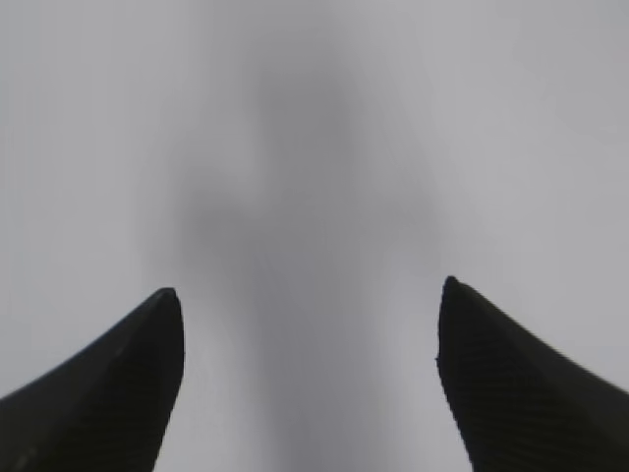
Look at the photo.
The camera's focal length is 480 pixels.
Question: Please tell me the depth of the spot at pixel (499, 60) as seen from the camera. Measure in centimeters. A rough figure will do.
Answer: Approximately 25 centimeters.

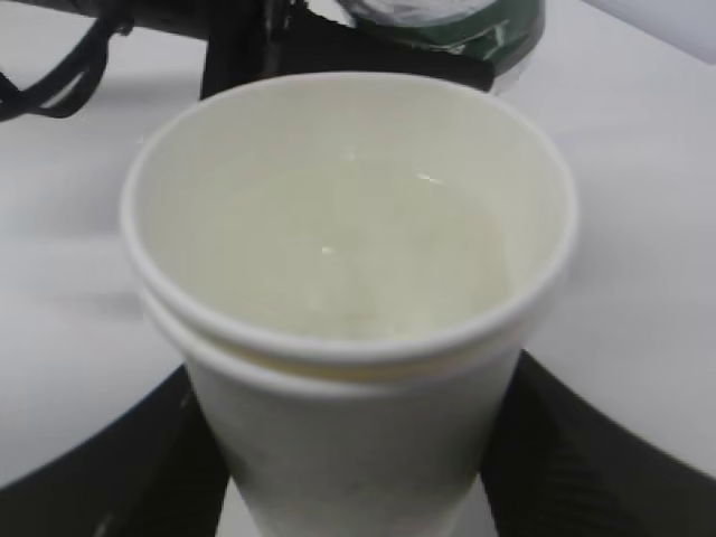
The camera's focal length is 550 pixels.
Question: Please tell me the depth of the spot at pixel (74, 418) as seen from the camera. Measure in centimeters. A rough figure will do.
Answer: Approximately 19 centimeters.

